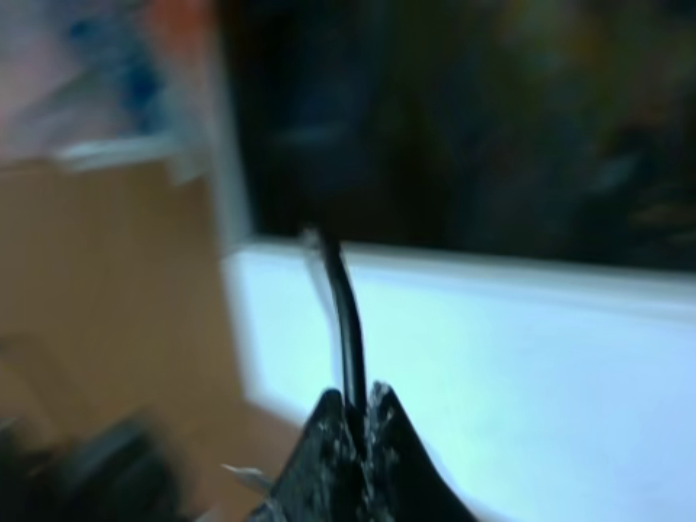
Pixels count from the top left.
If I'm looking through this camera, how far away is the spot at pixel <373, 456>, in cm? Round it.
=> It's roughly 7 centimetres from the lens.
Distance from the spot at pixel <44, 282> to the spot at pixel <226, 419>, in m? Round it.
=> About 0.47 metres.
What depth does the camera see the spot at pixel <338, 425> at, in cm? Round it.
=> I'd estimate 7 centimetres.
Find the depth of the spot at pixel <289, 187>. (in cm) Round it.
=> Roughly 83 centimetres from the viewpoint.
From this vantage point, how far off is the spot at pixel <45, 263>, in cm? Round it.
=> Roughly 73 centimetres from the viewpoint.
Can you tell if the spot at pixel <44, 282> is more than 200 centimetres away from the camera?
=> nope
